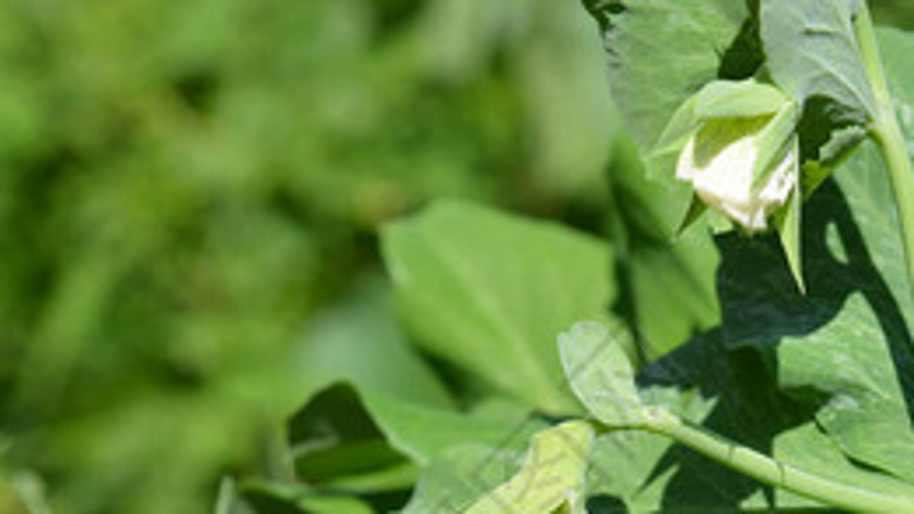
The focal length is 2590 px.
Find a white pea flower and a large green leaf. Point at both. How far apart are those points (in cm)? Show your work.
White pea flower: at (740, 169), depth ~ 29.2 cm
Large green leaf: at (842, 379), depth ~ 33.3 cm
Difference in the image plane ~ 2.7 cm
Depth difference = 33.3 - 29.2 = 4.1 cm
Straight-line distance = sqrt(difference in the image plane**2 + depth difference**2) = sqrt(2.7**2 + 4.1**2) = 4.9 cm
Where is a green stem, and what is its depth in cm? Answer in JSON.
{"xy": [803, 480], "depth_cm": 31.0}
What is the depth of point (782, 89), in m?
0.29
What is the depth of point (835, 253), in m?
0.34
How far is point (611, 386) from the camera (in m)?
0.30
